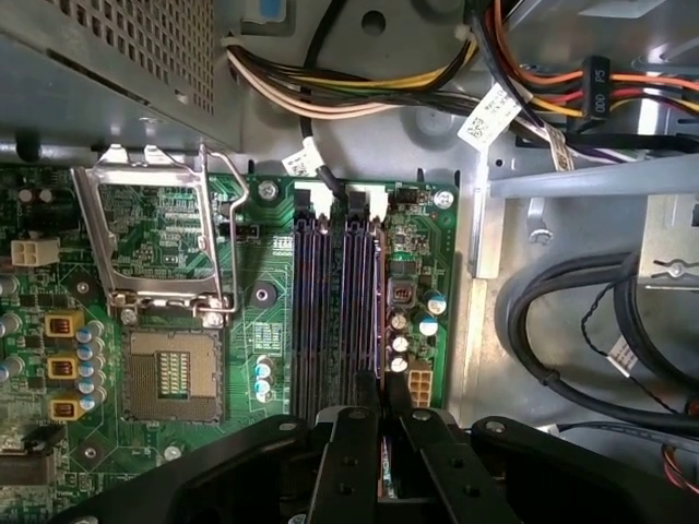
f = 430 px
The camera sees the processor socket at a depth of 186 millimetres.
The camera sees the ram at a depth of 176 millimetres.
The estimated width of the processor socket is 41 millimetres.
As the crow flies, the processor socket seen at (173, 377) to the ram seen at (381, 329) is 93 millimetres.
